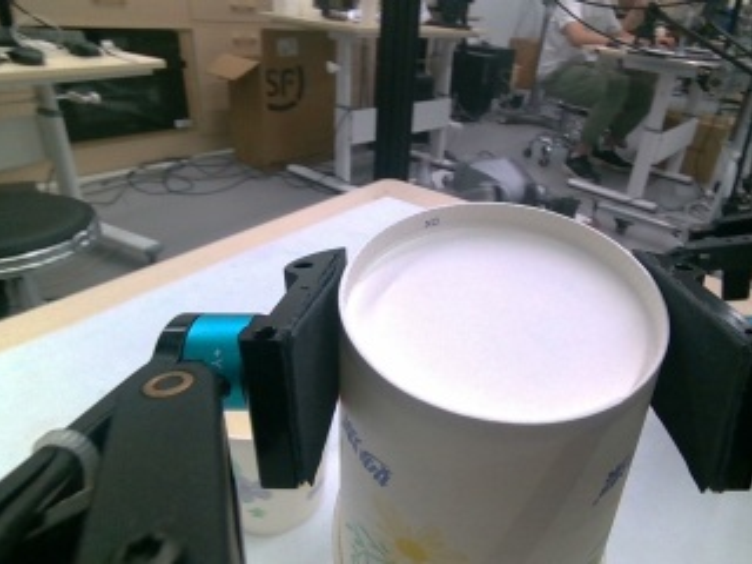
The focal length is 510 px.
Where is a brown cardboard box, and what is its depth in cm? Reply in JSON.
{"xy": [280, 88], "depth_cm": 241.7}
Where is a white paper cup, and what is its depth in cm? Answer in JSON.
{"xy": [473, 475], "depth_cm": 7.8}
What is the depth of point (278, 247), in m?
0.534
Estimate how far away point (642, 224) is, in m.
2.413
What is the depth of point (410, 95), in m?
1.438
